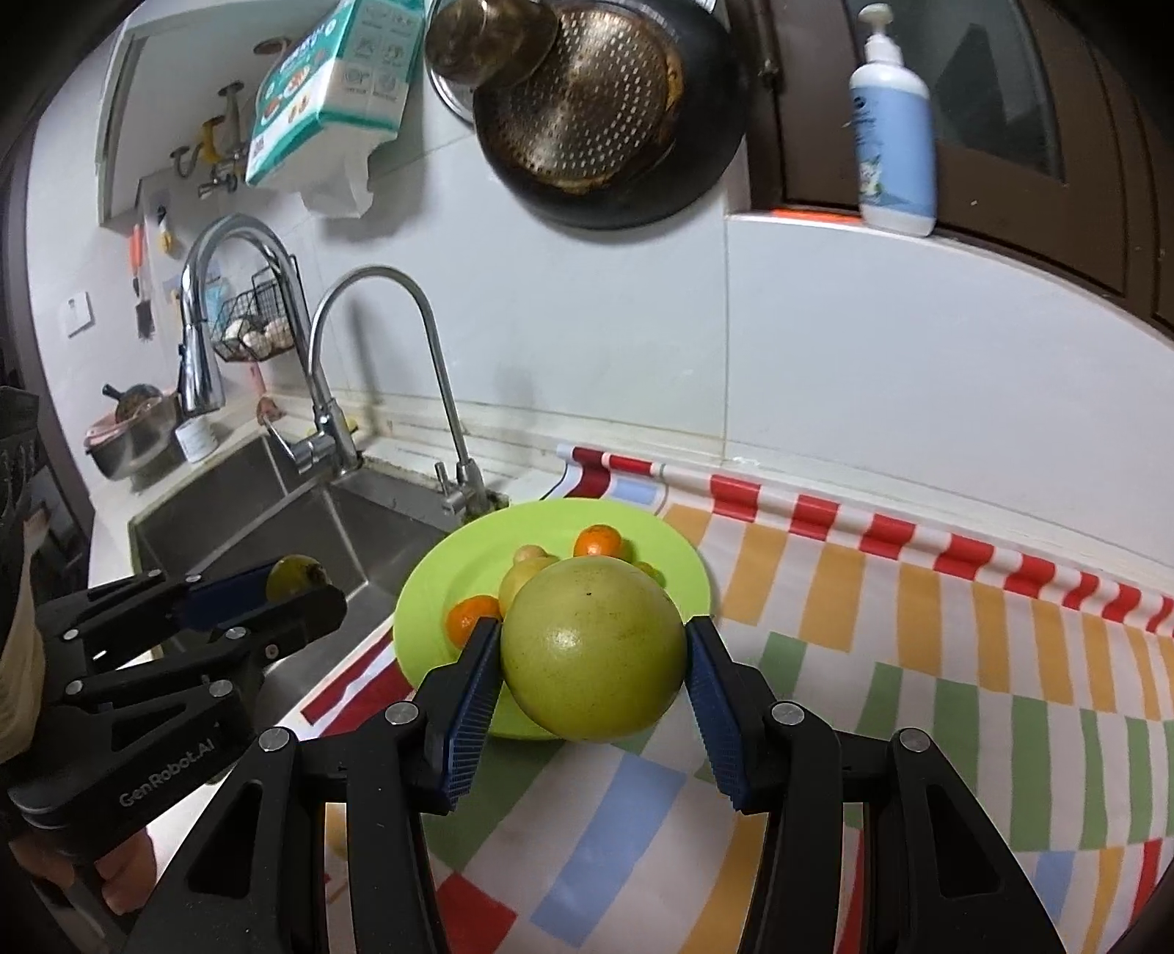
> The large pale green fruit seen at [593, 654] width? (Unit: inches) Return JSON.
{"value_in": 1.8}
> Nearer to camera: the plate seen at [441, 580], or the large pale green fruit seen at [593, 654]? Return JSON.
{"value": "large pale green fruit"}
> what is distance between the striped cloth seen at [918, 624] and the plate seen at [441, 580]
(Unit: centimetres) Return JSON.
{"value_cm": 35.9}
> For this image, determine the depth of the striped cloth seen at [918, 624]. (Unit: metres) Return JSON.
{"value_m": 0.257}
